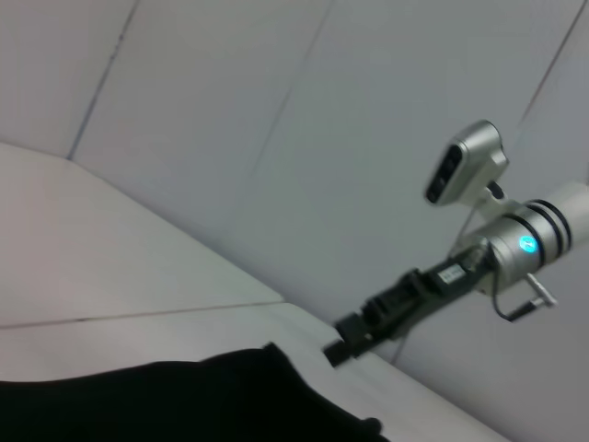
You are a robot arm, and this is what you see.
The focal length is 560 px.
**Who's closer to the camera, the point at (402, 422) or the point at (348, 31)?**
point at (402, 422)

**Who's closer to the camera, the point at (157, 31) or the point at (501, 389)?**
point at (501, 389)

**what is distance of the point at (155, 353) to the camera
Measure in cm. Just the number.**
54.0

